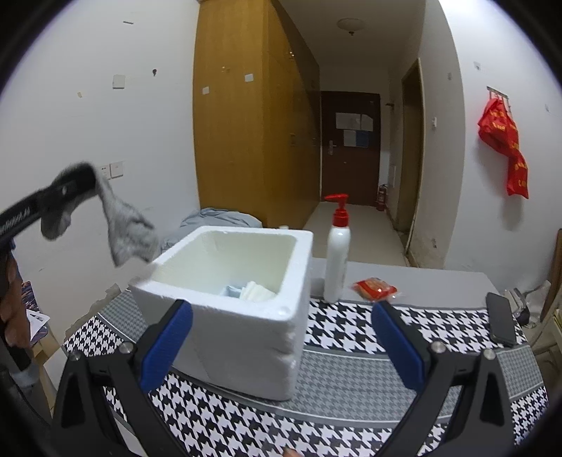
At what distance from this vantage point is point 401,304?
0.37 m

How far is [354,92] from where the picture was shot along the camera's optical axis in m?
2.91

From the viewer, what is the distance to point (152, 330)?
7.6 cm

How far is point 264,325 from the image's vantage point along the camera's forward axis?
0.15 metres

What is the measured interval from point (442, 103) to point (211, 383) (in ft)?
6.20

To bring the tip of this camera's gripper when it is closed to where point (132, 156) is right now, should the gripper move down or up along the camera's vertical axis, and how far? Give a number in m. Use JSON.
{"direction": "up", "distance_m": 0.516}

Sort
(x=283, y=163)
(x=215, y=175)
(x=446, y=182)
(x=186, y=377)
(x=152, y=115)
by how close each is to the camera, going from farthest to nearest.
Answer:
(x=283, y=163) → (x=215, y=175) → (x=446, y=182) → (x=152, y=115) → (x=186, y=377)

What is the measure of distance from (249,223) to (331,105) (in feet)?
9.84

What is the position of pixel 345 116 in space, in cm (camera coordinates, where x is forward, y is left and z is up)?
(316.2, -109.7, 212.4)

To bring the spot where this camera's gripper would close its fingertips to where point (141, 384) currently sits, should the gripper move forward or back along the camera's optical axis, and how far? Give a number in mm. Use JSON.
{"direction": "back", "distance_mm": 77}

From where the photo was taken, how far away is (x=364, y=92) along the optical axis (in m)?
2.86

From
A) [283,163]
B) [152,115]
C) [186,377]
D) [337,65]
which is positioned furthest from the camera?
[337,65]

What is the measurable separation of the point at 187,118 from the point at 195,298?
1.62 meters

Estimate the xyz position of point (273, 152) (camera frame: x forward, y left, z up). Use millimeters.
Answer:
(1512, 57, 647)

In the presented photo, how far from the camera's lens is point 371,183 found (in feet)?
11.50

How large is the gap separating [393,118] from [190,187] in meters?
3.04

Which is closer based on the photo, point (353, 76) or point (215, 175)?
point (215, 175)

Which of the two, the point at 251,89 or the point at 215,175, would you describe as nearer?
the point at 251,89

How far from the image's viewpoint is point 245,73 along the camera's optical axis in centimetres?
112.8

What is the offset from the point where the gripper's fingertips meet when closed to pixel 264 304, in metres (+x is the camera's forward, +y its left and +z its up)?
(0.035, 0.014, -0.015)

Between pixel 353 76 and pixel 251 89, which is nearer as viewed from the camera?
pixel 251 89

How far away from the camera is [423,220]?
1596 millimetres

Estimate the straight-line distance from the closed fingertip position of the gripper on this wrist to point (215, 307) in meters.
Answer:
0.07

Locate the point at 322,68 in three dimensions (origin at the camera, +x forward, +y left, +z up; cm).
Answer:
(287.6, -72.3, 302.0)

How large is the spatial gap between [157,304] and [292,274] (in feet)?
0.45

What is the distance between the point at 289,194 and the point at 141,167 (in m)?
1.35

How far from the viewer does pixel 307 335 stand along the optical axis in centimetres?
32.5
